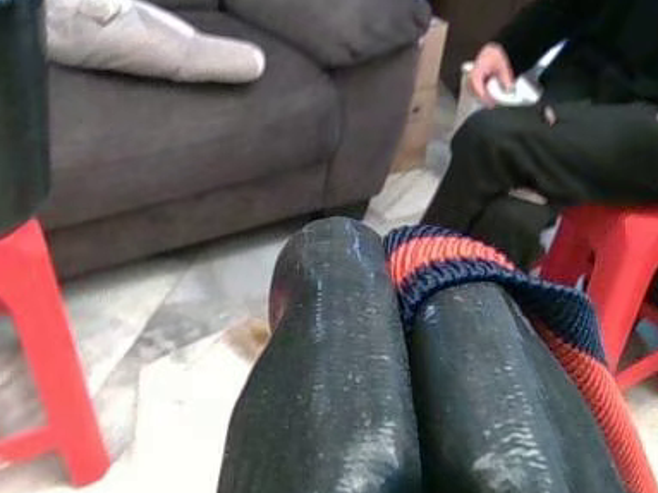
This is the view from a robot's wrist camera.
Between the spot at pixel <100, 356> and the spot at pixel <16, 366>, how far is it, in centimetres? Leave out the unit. 13.5
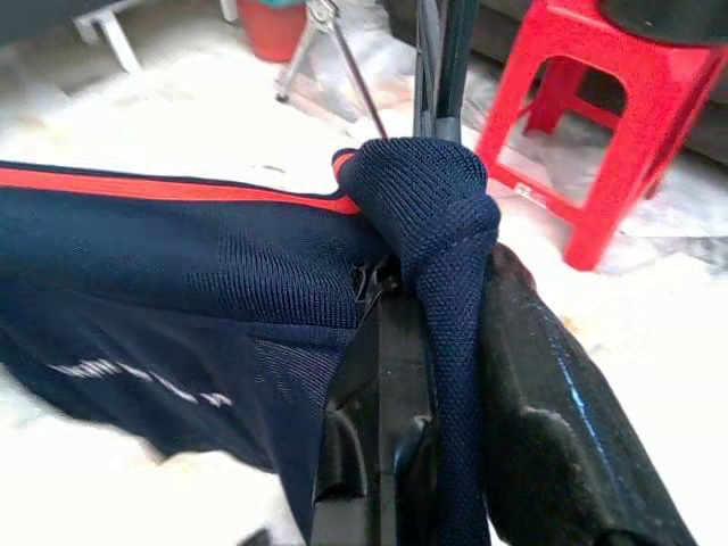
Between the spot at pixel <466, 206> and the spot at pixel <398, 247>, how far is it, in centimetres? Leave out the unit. 1.3
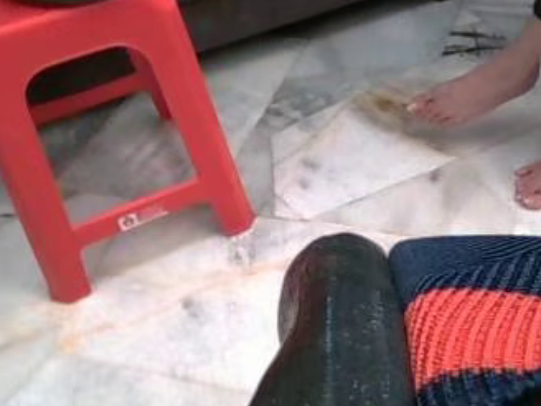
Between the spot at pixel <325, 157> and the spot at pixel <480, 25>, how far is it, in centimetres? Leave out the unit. 51.5
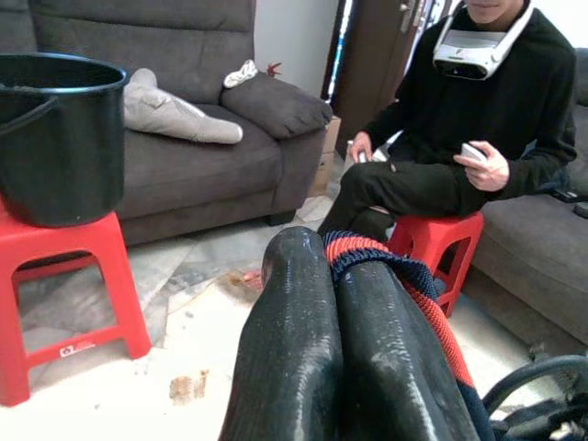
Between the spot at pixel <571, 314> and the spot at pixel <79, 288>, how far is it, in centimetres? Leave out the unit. 146.6
